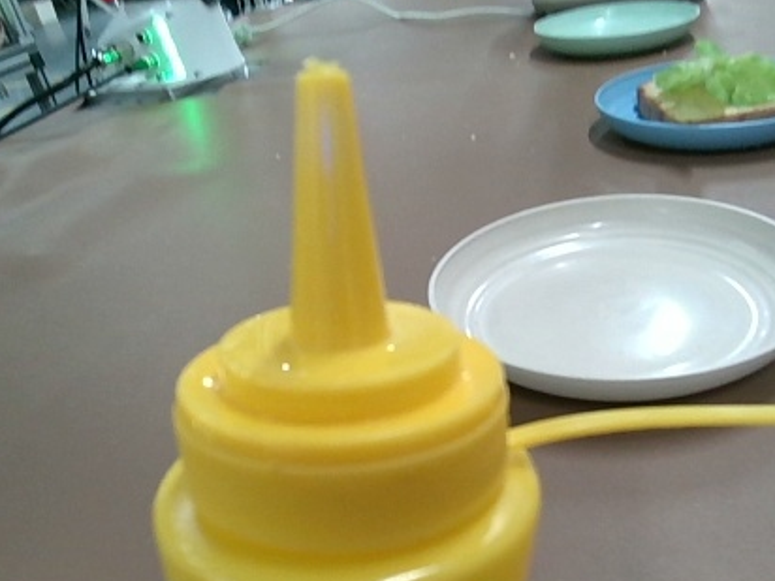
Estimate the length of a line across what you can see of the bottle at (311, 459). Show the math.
Actual span ≈ 4.1 cm
Edge pixels: (178, 437), (538, 498)
Span in pixels = √((538 - 178)² + (498 - 437)²) = 365 px
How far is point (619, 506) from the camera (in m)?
0.282
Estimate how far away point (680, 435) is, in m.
0.310
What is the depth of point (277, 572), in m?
0.074
